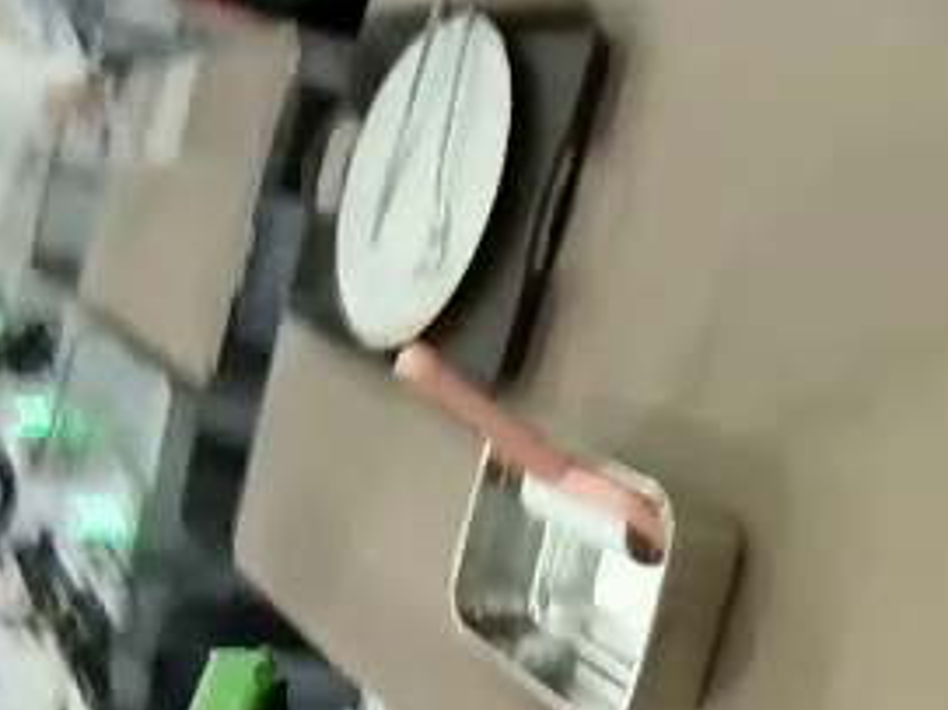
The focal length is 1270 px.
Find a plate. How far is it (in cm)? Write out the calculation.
Position in the image: (390, 218)
Endpoints: (370, 348), (476, 11)
Apparent size = √((476 - 370)² + (348 - 11)²) = 353 px
True size ≈ 26.8 cm
Depth = focal length · true size / apparent size = 1270 · 26.8 / 353 = 96.4 cm
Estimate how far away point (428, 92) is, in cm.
96.8
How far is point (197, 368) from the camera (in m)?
1.970
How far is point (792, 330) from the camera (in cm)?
62.7
